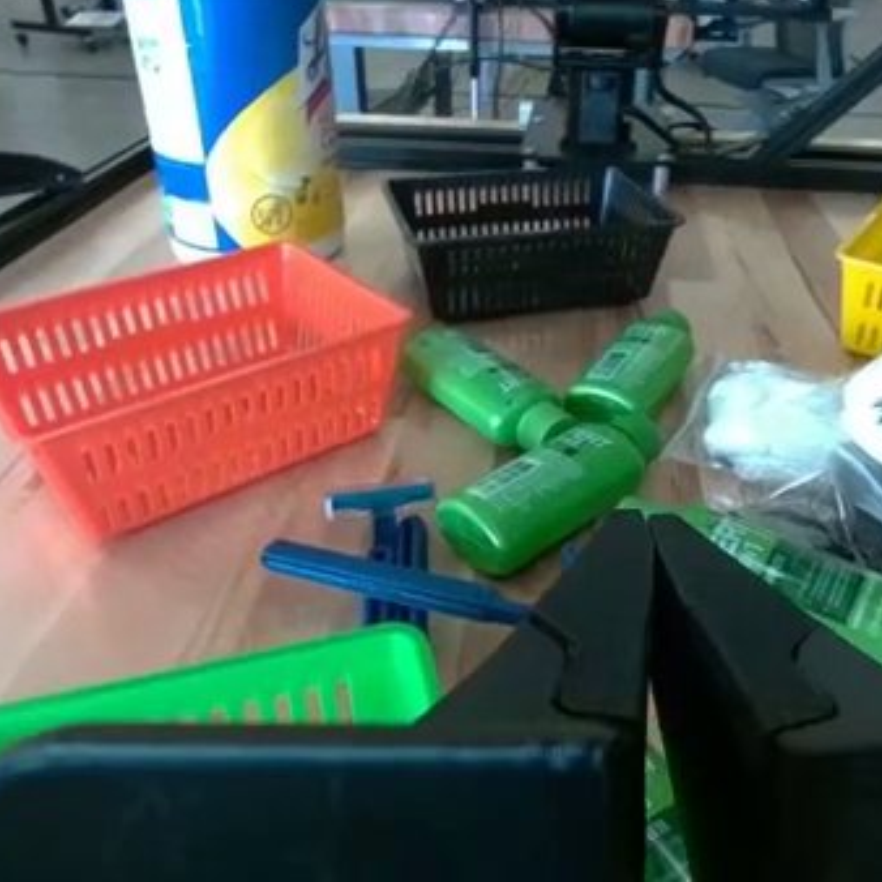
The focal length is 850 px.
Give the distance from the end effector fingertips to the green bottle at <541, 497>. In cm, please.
20.3 cm

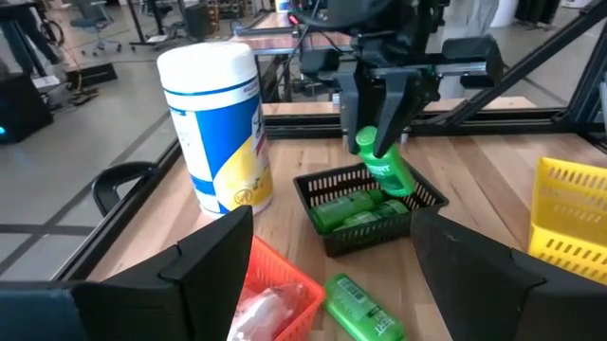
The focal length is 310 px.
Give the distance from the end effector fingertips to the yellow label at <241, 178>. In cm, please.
29.2 cm

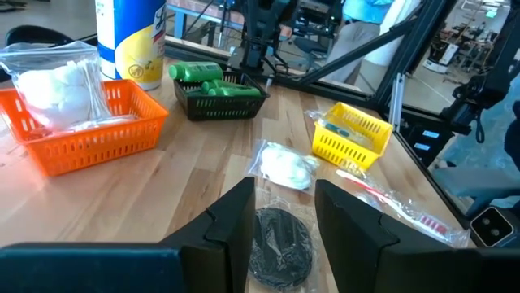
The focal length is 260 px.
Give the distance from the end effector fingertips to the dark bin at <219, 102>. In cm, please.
34.9 cm

